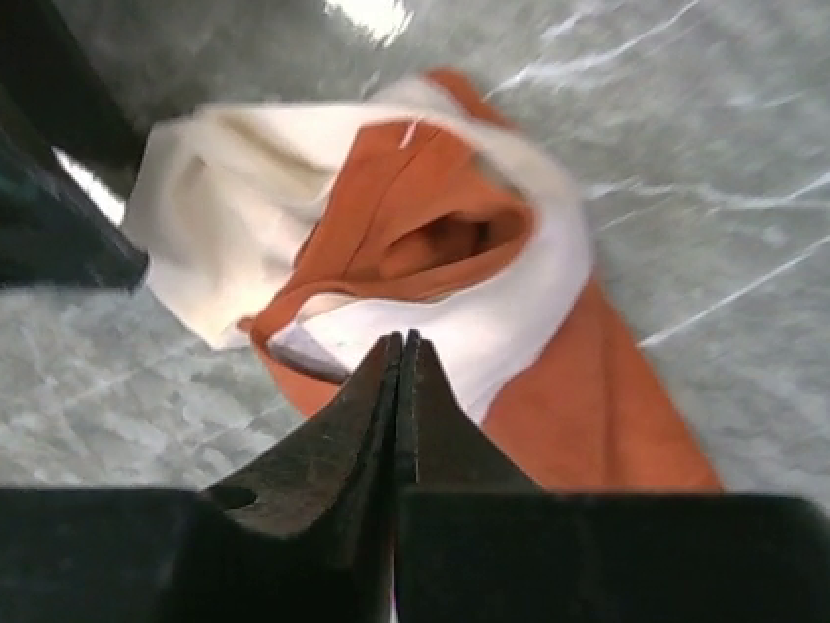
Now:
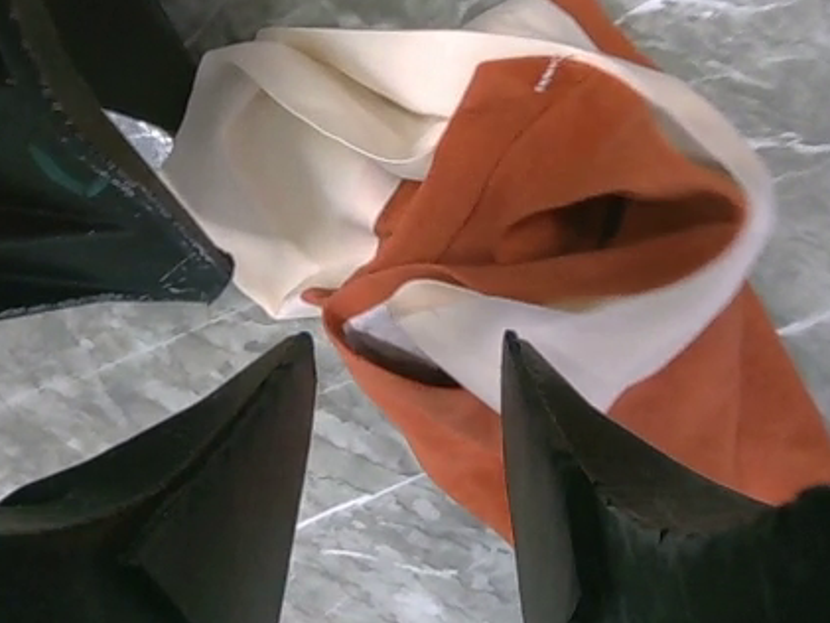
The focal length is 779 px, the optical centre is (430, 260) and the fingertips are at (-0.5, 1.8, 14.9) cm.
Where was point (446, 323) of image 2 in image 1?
[343, 326]
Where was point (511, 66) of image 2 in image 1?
[382, 129]
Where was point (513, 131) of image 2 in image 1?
[388, 178]
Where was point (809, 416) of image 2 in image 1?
[669, 415]
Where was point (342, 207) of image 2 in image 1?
[267, 249]
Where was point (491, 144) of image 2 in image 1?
[373, 189]
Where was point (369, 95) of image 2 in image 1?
[282, 157]
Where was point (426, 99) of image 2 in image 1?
[324, 158]
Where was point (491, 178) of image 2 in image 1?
[375, 215]
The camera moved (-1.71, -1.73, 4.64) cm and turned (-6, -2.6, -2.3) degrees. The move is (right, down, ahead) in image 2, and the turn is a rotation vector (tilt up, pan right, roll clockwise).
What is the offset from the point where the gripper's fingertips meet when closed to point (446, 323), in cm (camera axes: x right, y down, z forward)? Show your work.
Match in image 1: (343, 326)
Lens distortion: small
Corrected for the turn = (343, 326) rotated by (6, 2.6, 2.3) degrees = (378, 241)
Disparity in y = 241 - 323 = -82 px
Pixels from centre = 241 - 260 = -19 px
Depth = (focal length * move down - pixels from centre * move ahead) / disparity = (779 * (-1.73) - (-19) * 4.64) / (-82) = (-1347.67 - (-88.16)) / (-82) = -1259.51 / (-82) = 15.4 cm
Right of the camera = (x - centre x) * depth / focal length = (446 - 430) * 15.4 / 779 = 0.3 cm
Down from the camera = (y - centre y) * depth / focal length = (323 - 260) * 15.4 / 779 = 1.2 cm
Offset = (right, down, depth) - fingertips = (0.3, 1.2, 15.4) - (-0.5, 1.8, 14.9) = (0.8, -0.6, 0.5) cm
Between the fingers? maybe
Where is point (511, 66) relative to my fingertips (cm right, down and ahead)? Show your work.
Match in image 1: (382, 129)
Lens distortion: small
Corrected for the turn = (382, 129) rotated by (6, 2.6, 2.3) degrees = (424, 42)
Disparity in x = 424 - 511 = -87 px
Pixels from centre = 424 - 430 = -6 px
Depth = (focal length * move right - pixels from centre * move ahead) / disparity = (779 * (-1.71) - (-6) * 4.64) / (-87) = (-1332.09 - (-27.84)) / (-87) = -1304.25 / (-87) = 15.0 cm
Right of the camera = (x - centre x) * depth / focal length = (511 - 430) * 15.0 / 779 = 1.6 cm
Down from the camera = (y - centre y) * depth / focal length = (66 - 260) * 15.0 / 779 = -3.7 cm
Offset = (right, down, depth) - fingertips = (1.6, -3.7, 15.0) - (-0.5, 1.8, 14.9) = (2.1, -5.5, 0.1) cm
Between the fingers? no
